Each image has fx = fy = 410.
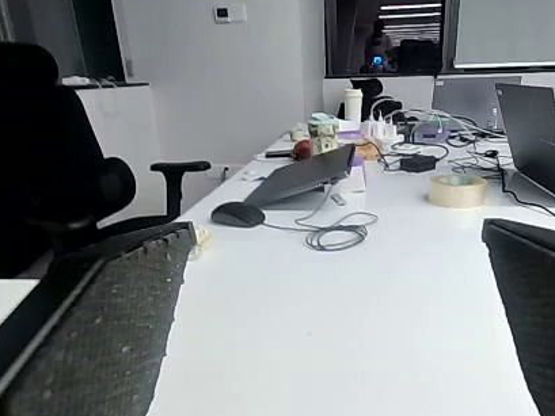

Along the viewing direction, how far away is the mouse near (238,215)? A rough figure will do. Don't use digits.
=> seventy-five centimetres
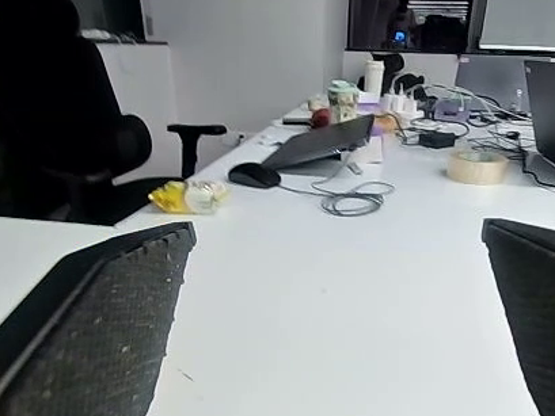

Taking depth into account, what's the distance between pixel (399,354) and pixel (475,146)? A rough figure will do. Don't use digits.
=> eighty-one centimetres
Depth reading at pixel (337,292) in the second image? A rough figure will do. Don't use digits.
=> forty-two centimetres
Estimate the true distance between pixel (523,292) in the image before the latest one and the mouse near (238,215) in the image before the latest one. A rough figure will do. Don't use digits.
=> sixty-eight centimetres
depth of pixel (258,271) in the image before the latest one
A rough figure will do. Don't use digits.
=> fifty-eight centimetres
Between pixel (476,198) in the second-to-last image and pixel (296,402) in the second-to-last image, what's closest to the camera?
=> pixel (296,402) in the second-to-last image
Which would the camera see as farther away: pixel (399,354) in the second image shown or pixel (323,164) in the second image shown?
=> pixel (323,164) in the second image shown
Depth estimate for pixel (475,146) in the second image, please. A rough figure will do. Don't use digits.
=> ninety-nine centimetres
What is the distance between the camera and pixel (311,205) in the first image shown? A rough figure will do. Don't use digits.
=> eighty-four centimetres
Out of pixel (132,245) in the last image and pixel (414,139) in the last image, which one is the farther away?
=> pixel (414,139) in the last image
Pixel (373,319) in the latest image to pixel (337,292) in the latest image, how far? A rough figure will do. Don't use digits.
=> five centimetres
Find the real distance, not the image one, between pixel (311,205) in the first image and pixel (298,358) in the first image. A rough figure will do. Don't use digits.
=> forty-seven centimetres
